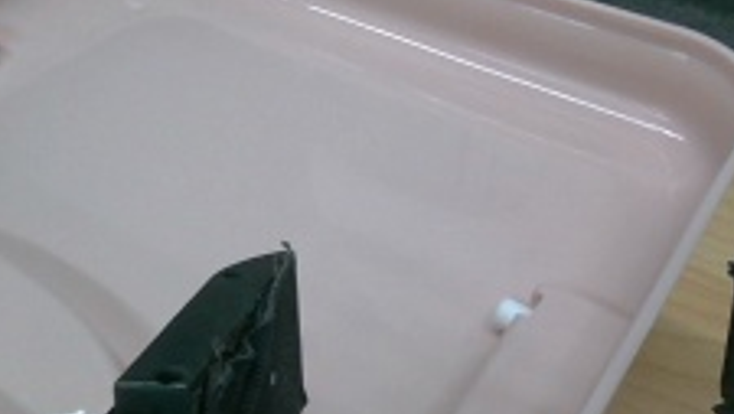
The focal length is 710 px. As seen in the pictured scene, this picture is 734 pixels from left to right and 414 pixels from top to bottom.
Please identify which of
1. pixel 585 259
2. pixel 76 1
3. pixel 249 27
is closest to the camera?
pixel 585 259

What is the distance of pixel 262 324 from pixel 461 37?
5.09 inches

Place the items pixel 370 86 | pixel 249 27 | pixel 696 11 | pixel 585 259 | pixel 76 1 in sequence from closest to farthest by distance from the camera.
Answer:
pixel 585 259
pixel 370 86
pixel 249 27
pixel 76 1
pixel 696 11

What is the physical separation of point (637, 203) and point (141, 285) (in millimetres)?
104

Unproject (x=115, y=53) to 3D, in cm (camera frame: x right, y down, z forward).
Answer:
(-6.9, -4.2, 21.0)

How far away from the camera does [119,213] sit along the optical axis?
16.7cm

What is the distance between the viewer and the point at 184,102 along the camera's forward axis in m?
0.192

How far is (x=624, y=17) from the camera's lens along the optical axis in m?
0.160

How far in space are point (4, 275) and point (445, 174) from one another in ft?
0.304

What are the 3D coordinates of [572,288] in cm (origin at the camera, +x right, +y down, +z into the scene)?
(3.8, 1.5, 12.6)

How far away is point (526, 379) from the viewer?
0.114m

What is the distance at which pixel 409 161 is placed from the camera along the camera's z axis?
0.547ft

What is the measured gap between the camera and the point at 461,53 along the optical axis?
18.8 cm

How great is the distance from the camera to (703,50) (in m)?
0.150

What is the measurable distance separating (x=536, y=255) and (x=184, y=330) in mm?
86

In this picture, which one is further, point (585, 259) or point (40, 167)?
point (40, 167)

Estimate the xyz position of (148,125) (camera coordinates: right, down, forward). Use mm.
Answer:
(-54, -20, 188)

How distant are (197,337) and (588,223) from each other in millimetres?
98

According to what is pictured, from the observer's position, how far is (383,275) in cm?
14.5

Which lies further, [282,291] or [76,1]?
[76,1]

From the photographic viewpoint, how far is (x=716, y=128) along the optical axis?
15.0 cm

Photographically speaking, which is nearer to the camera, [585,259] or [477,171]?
[585,259]

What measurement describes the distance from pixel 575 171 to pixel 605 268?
2.9 centimetres
